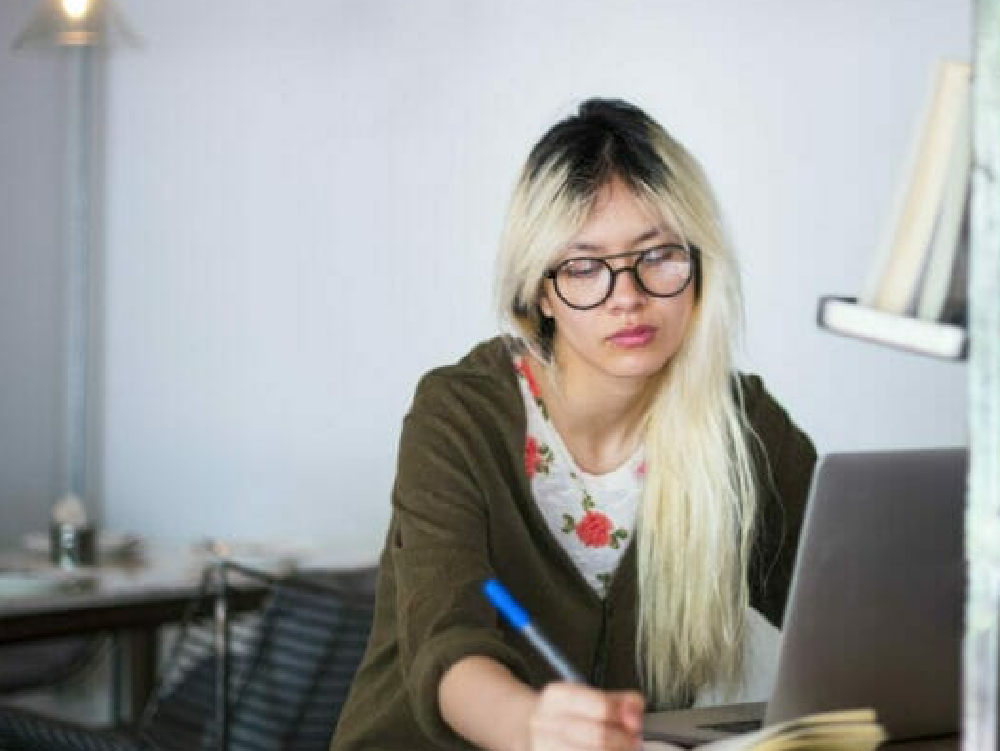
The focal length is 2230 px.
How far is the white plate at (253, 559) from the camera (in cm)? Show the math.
Endpoints: (192, 545), (301, 565)
Actual span: about 25.7 cm
Apparent span = sqrt((301 - 192)^2 + (565 - 545)^2) = 111 px
Distance from the camera = focal length * actual span / apparent span = 2230 * 25.7 / 111 = 516.3 cm
